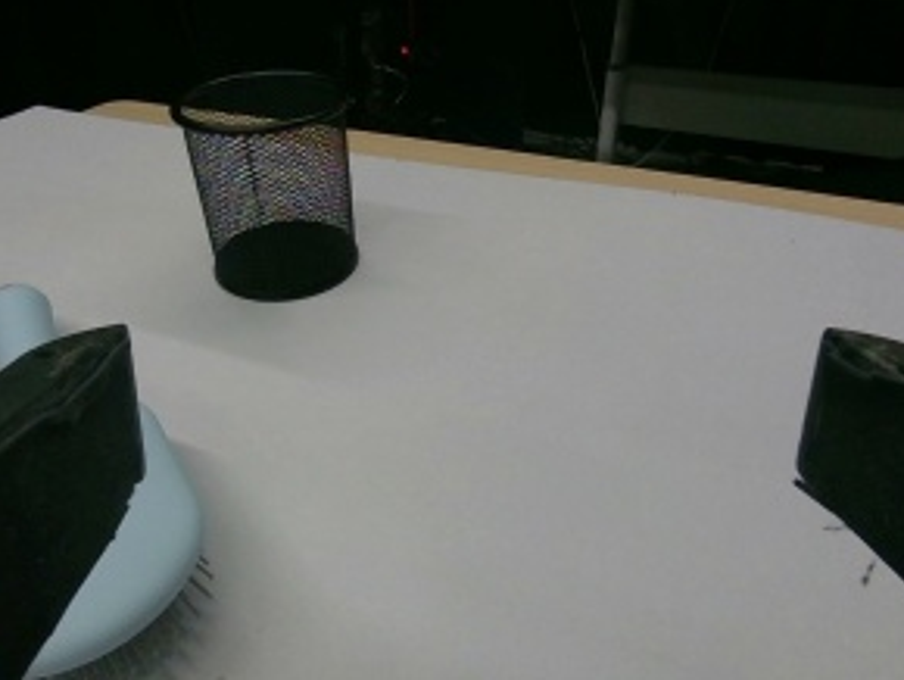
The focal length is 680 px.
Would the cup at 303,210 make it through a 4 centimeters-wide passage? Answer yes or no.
no
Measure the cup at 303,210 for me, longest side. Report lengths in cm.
It's 13 centimeters long.
